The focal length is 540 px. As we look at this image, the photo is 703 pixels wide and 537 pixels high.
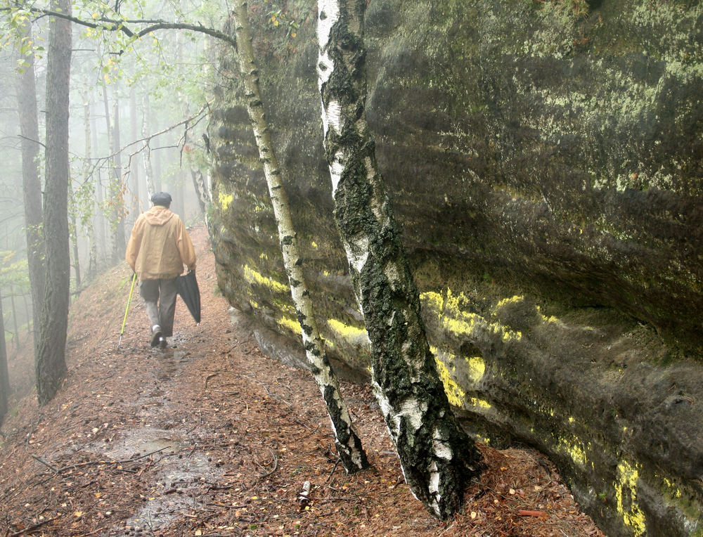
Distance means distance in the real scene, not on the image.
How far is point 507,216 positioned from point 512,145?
0.59 metres

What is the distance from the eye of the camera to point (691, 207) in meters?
3.11

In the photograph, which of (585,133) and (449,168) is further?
(449,168)

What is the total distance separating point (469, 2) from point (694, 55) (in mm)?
2228

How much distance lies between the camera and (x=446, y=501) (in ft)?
13.3

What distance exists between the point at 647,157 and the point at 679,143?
227 mm

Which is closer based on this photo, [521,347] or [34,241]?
[521,347]

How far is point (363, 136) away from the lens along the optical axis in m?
4.15

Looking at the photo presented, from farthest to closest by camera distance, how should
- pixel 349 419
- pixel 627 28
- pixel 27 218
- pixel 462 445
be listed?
pixel 27 218, pixel 349 419, pixel 462 445, pixel 627 28

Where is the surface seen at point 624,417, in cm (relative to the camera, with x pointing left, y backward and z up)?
(-187, -367, -102)

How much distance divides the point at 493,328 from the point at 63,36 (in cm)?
1015

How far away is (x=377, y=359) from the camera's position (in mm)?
4070

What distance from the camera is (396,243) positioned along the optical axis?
13.3 ft

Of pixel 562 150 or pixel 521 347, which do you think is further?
pixel 521 347

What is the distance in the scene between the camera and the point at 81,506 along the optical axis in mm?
5129

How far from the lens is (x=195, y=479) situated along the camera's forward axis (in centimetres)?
555

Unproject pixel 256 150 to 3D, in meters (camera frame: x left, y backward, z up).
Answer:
(1.44, -8.13, 1.79)

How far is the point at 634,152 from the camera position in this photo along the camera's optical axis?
11.2 ft

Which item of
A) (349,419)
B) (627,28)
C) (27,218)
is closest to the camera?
(627,28)

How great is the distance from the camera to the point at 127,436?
661 cm

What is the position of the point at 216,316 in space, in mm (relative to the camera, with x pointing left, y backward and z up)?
(2974, -11820, -1064)

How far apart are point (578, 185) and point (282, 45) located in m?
5.28

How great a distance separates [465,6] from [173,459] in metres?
5.52
